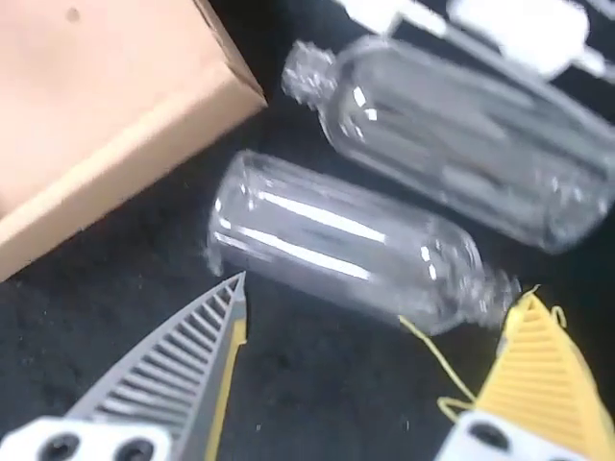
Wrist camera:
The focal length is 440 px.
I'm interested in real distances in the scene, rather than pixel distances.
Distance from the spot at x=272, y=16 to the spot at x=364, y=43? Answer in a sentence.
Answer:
From the spot at x=364, y=43 to the spot at x=272, y=16 it is 4.0 centimetres.
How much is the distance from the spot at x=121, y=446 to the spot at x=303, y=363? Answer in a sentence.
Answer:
The distance from the spot at x=121, y=446 to the spot at x=303, y=363 is 13.3 centimetres.
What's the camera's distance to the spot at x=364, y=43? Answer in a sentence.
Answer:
The distance from the camera to the spot at x=364, y=43 is 17.7 centimetres.
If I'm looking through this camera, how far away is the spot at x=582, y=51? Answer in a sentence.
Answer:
The camera sees the spot at x=582, y=51 at a depth of 16.4 centimetres.
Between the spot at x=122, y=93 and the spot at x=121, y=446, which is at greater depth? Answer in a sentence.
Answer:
Between the spot at x=122, y=93 and the spot at x=121, y=446, the greater distance from the camera belongs to the spot at x=122, y=93.
